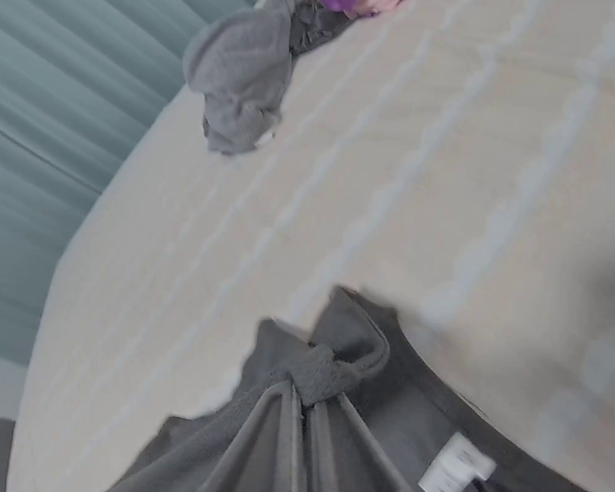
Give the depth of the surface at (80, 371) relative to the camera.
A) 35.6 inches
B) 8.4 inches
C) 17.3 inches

C

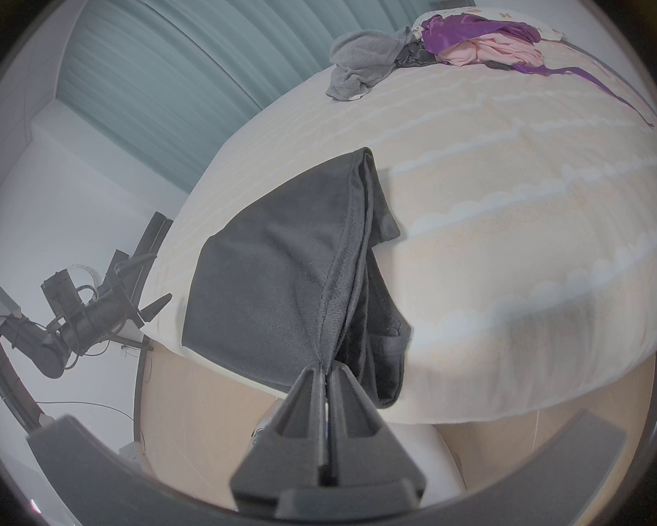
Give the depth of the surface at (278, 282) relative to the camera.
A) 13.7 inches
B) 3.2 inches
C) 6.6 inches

C

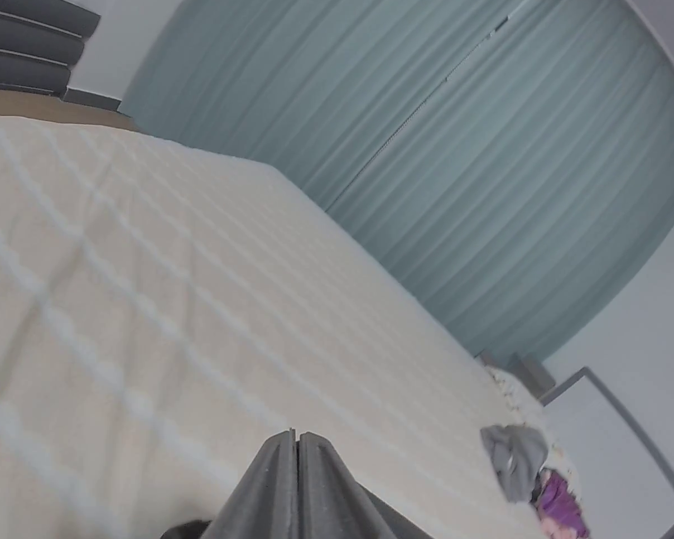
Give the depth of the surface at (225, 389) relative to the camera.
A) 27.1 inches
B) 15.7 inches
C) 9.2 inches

C

